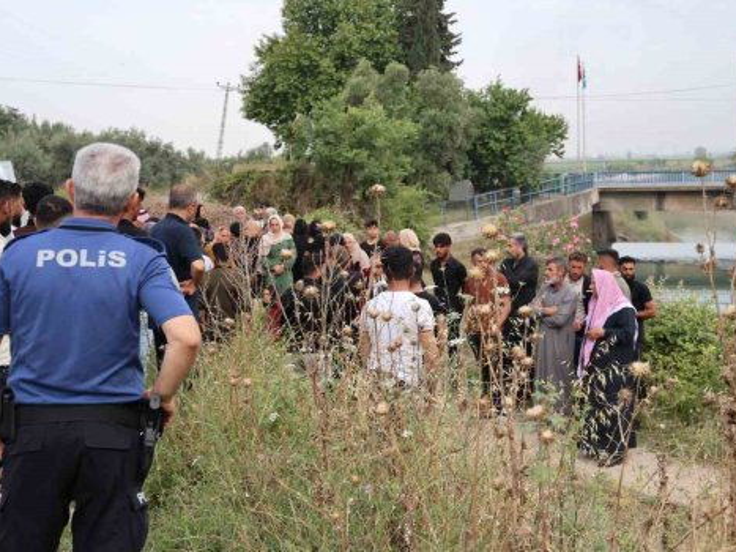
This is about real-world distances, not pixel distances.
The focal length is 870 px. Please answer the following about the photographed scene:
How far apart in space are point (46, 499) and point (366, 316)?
211 cm

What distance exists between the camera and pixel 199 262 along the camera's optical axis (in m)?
5.89

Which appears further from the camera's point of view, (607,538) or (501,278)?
(501,278)

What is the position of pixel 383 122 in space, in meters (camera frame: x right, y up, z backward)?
(0.52, 4.97, -28.31)

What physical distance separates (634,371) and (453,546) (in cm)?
98

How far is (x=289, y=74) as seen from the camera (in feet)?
134

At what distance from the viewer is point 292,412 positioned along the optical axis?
15.9ft

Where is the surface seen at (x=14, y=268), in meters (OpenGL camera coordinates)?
(-1.15, 0.02, -2.94)

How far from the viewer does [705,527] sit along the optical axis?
2.63 m

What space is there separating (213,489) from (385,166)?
2481cm

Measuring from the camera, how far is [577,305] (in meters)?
6.94

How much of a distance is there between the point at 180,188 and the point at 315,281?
132cm

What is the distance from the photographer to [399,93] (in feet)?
115

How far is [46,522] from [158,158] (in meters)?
52.6

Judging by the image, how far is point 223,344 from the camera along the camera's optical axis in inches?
232

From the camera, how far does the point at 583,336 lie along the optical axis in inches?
267

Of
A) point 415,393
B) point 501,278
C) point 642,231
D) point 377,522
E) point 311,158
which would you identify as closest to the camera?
point 377,522

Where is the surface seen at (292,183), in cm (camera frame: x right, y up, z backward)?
(-269, 330, -3153)

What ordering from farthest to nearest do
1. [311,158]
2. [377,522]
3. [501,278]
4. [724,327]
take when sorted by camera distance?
[311,158]
[501,278]
[377,522]
[724,327]

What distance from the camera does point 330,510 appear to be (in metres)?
3.16

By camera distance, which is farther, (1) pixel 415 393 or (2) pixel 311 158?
(2) pixel 311 158

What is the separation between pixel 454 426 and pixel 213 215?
23124mm

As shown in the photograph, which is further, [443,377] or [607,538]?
[443,377]
